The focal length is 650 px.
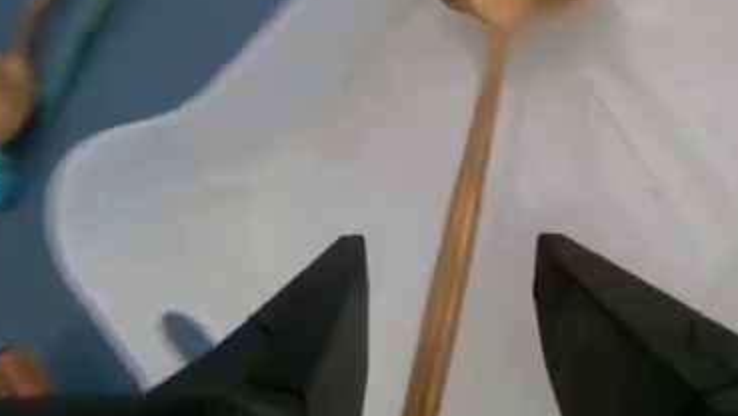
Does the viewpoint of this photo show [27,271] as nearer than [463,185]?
No

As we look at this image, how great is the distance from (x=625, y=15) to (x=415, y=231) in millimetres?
95

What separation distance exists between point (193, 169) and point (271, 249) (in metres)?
0.04

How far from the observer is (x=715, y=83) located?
0.616 feet

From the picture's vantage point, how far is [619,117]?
196 millimetres

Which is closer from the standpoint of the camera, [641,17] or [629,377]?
[629,377]

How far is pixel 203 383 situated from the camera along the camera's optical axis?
0.201 ft

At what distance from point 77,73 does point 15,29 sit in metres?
0.04

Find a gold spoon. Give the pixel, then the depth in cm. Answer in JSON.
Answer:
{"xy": [477, 151], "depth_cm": 20.4}

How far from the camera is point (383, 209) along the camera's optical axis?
0.21m

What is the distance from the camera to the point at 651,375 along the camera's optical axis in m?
0.07

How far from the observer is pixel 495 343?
0.20 m

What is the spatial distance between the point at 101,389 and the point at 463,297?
5.54 inches

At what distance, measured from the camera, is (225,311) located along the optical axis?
0.23 meters

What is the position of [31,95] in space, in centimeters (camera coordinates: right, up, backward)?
(-13.5, 4.6, -25.9)

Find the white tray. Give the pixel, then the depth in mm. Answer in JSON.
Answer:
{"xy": [707, 109], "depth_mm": 189}

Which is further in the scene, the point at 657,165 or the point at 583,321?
the point at 657,165

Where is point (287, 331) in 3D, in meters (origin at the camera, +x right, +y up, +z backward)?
(-0.009, -0.013, -0.072)

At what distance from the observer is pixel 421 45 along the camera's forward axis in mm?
213
